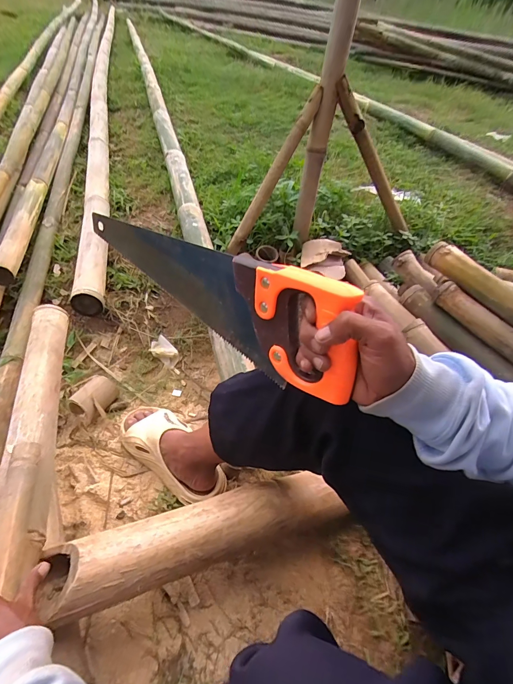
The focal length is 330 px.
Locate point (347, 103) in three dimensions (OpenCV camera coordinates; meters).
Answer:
(0.223, -0.581, 0.794)

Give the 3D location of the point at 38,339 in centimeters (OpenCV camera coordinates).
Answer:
(-42.3, -0.6, 63.0)

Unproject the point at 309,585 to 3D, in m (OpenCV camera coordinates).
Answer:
(0.093, 0.425, 0.568)

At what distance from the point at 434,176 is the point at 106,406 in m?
1.665

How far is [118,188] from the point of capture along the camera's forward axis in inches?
47.16

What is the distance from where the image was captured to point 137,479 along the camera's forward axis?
0.641 m

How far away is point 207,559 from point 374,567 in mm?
326

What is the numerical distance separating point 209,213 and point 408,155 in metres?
1.130

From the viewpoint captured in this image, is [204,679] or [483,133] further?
[483,133]

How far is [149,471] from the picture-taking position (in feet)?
2.139

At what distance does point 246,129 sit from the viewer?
1689mm

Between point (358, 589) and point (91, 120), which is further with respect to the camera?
point (91, 120)

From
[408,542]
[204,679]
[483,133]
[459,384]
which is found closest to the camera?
[459,384]

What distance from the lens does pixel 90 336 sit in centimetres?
87.2

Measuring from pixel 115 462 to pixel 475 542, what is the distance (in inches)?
23.89

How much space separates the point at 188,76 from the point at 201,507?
2560 millimetres

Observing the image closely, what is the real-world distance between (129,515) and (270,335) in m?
0.480

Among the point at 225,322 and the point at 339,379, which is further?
the point at 225,322

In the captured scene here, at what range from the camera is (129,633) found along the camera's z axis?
47.3cm

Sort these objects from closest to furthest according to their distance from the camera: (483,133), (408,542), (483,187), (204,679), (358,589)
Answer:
(408,542), (204,679), (358,589), (483,187), (483,133)

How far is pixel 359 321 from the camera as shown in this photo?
25.5cm

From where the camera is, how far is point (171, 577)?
1.489ft

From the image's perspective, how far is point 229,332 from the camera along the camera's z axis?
39.4 cm
